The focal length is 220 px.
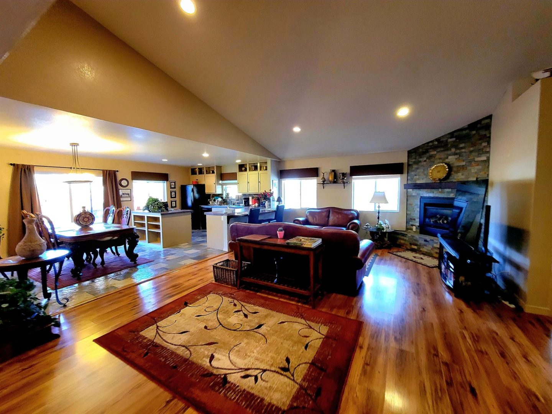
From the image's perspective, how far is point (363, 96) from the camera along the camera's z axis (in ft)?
11.5

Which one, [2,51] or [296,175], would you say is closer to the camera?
[2,51]

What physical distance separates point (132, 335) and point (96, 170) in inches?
219

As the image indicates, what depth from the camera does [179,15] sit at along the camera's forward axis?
2.45 meters

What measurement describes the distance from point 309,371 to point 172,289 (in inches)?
86.7

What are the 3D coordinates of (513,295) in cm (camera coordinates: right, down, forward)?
(286, 107, 260)

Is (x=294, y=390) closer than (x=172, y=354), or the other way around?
(x=294, y=390)

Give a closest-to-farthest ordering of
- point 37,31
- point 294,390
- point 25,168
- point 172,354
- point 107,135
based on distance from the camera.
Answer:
point 294,390 < point 172,354 < point 37,31 < point 107,135 < point 25,168

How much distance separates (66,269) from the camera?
3.81 metres

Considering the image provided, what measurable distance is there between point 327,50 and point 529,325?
146 inches

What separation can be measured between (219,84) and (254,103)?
0.71 m

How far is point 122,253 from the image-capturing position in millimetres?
4910

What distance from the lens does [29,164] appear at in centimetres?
477

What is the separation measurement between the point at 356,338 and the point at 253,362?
96 cm

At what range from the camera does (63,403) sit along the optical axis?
138 centimetres

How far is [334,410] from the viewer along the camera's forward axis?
1.32 metres

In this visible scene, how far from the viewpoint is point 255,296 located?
277 centimetres

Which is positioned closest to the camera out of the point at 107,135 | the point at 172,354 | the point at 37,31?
the point at 172,354

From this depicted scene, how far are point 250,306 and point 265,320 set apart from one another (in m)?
0.34

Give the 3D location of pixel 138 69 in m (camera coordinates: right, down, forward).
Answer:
(-1.98, -1.98, 3.13)

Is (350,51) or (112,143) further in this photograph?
(112,143)

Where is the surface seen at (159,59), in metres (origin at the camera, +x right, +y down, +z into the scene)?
(-1.72, -2.17, 3.18)

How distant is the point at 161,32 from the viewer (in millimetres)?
2705
